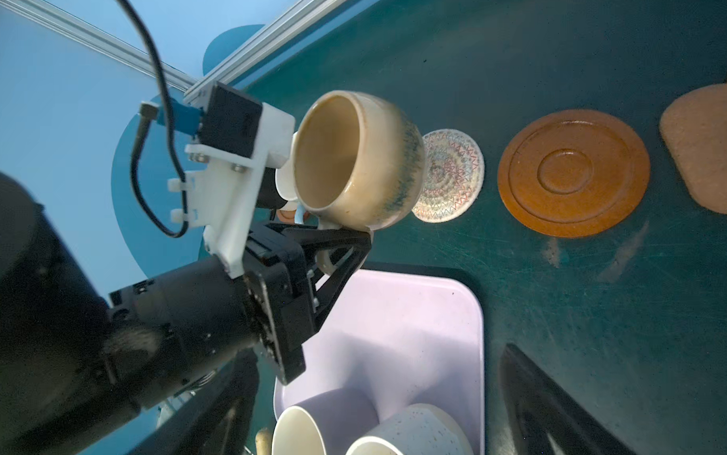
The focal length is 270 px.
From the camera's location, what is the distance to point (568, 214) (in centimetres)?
22.8

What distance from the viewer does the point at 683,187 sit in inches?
7.49

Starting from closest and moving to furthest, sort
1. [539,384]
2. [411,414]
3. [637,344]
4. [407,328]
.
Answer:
[539,384] < [637,344] < [411,414] < [407,328]

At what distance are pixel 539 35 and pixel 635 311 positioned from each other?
0.26 m

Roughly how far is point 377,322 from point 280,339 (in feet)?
0.71

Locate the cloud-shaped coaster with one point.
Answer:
[715, 154]

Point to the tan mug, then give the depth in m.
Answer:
(361, 154), 0.162 m

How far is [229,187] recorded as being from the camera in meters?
0.14

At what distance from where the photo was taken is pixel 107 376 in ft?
0.37

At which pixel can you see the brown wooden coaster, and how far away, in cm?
(572, 172), 23.1 cm

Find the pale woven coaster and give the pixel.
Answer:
(449, 175)

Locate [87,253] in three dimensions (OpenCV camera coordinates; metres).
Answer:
(-0.613, 0.052, 0.620)

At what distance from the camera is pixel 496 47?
293 millimetres

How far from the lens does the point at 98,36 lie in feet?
2.00

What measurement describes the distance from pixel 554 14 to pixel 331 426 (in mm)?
450

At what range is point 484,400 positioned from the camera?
255mm

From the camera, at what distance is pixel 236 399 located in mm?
82

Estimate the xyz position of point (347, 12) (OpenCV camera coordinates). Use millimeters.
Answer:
(-30, -378, 479)

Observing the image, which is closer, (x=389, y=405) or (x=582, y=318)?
(x=582, y=318)

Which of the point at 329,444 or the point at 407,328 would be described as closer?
the point at 329,444

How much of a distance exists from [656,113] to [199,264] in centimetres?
34.5
